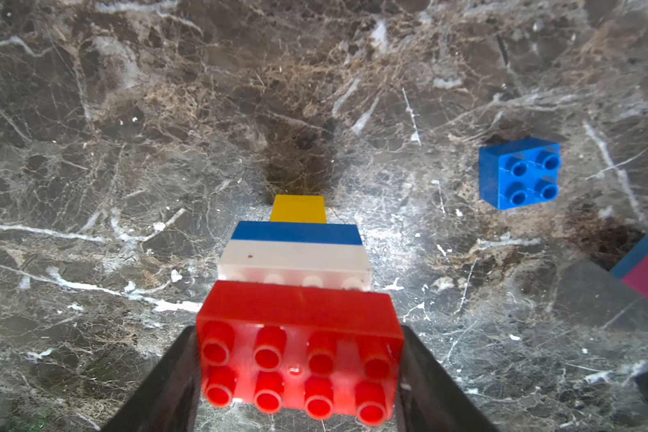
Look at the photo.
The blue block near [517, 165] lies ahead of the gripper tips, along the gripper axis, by 0.078 m.
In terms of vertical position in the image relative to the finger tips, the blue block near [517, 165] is further up.
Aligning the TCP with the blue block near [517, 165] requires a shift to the right.
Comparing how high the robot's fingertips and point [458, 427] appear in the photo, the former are higher.
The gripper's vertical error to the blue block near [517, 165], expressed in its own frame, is 0.030 m up.
